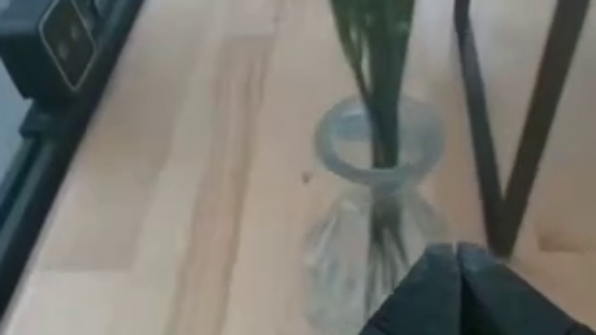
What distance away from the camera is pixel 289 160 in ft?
1.08

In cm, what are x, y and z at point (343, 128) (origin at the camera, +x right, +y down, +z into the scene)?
(1.5, -1.2, 19.0)

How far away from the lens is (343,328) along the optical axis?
248 millimetres

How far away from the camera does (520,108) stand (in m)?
0.34

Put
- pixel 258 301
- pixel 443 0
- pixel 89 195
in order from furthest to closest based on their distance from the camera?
pixel 443 0 > pixel 89 195 > pixel 258 301

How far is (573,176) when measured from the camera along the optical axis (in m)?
0.31

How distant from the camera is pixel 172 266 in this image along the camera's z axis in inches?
11.34

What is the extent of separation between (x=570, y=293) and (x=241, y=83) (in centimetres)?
21.9

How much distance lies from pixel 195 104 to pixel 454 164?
15.2 cm

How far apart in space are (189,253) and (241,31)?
179 millimetres

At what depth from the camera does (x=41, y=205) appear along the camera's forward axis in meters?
0.33

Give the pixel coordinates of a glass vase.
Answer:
(364,208)

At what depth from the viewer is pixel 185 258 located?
0.951ft

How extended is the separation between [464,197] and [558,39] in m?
0.13

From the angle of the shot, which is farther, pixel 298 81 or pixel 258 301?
pixel 298 81

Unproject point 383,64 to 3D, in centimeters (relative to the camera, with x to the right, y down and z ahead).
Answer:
(2.3, -2.8, 16.5)

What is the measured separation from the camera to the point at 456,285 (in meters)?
0.09

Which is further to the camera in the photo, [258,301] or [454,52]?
[454,52]
